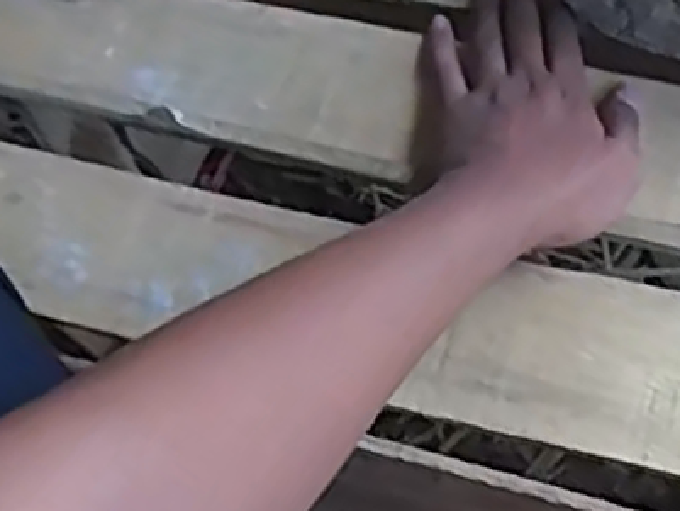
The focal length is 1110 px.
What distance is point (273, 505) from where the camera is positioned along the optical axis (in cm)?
39.0

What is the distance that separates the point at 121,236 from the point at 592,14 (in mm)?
282

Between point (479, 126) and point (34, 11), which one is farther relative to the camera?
point (34, 11)

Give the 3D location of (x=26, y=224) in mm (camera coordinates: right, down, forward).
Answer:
(-167, -18, 618)

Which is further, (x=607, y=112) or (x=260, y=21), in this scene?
(x=260, y=21)

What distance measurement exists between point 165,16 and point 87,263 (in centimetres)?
16.2

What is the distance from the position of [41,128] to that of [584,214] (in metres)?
0.388

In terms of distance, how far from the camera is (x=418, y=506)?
0.843 m

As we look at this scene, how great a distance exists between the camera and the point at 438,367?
1.797 ft

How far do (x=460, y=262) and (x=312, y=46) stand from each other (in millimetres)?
220

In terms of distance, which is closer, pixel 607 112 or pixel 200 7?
pixel 607 112

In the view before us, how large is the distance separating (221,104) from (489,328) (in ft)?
0.678

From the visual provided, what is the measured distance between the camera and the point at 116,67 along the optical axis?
0.660 m

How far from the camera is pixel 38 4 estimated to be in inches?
26.99

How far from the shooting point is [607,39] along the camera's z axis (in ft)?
1.973

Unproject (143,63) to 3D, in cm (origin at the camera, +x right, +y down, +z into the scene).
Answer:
(-11.4, -11.3, 65.9)

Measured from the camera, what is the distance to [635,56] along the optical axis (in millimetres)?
592

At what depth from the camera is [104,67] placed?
0.659 m

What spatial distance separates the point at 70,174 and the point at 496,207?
0.854 ft

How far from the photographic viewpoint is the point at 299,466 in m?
0.401

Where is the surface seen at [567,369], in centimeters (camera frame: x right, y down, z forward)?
(11.2, 5.6, 54.0)
